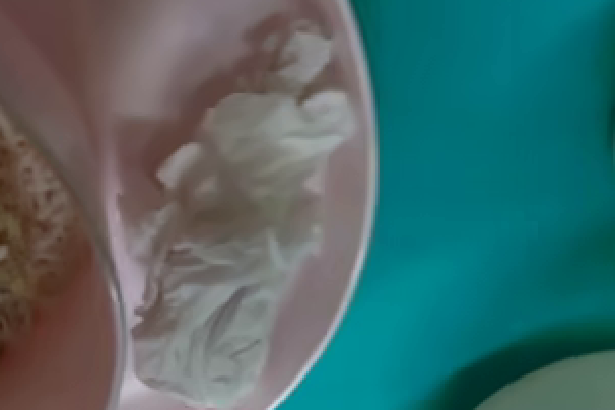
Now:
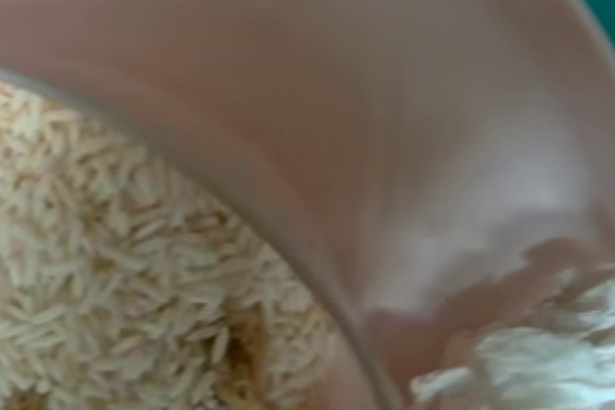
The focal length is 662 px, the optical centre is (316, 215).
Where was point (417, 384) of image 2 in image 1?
[161, 173]
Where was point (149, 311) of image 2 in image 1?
out of view
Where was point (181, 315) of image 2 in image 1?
out of view
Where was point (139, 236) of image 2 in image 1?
out of view
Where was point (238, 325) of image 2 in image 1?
out of view
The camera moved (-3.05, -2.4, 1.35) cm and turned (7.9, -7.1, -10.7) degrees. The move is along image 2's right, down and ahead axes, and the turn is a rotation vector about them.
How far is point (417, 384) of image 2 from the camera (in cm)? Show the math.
In image 1: (161, 173)
Lens distortion: small
Without the rotation = (161, 173) rotated by (-7.9, 7.1, 10.7) degrees = (247, 244)
Parallax in x = 247 - 417 = -170 px
Pixels from centre = 247 - 316 = -69 px
Depth = (focal length * move right - pixels from centre * move ahead) / parallax = (662 * (-3.05) - (-69) * 1.35) / (-170) = (-2019.1 - (-93.15)) / (-170) = -1925.95 / (-170) = 11.3 cm
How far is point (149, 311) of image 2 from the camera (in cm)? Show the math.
In image 1: out of view, so can't triangulate
Estimated depth ~ 10.9 cm
